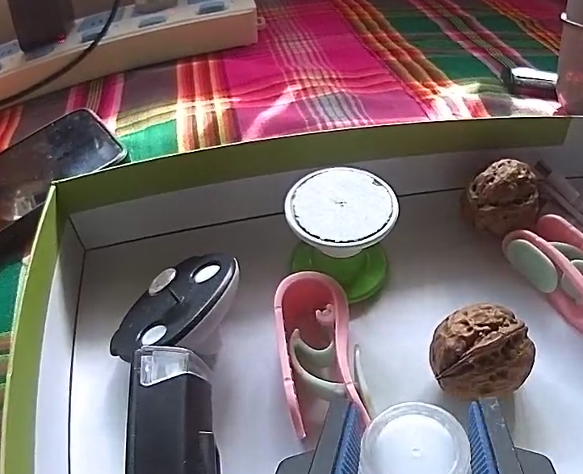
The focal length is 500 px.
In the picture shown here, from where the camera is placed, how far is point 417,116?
0.247 metres

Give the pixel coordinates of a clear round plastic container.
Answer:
[413, 455]

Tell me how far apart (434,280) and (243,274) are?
2.65 inches

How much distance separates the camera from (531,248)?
155 millimetres

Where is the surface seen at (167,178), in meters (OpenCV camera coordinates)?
(-0.045, -0.021, 0.175)

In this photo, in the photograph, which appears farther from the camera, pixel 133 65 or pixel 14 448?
pixel 133 65

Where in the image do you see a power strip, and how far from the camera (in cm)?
(157, 36), 30.5 cm

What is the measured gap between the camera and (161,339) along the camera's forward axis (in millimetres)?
132

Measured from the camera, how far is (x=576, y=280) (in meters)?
0.143

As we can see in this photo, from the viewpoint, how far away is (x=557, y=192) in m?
0.177

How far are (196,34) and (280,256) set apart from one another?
0.664ft

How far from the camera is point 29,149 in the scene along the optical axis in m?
0.237

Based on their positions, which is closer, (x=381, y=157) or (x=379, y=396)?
(x=379, y=396)

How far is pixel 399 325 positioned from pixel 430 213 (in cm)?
5.5

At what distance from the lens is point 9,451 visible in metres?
0.101

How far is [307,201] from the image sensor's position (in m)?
0.152

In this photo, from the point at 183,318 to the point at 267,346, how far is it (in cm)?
3.2

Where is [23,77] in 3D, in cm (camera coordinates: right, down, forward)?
(-19.1, -11.0, 29.7)

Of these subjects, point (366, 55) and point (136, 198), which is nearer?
point (136, 198)
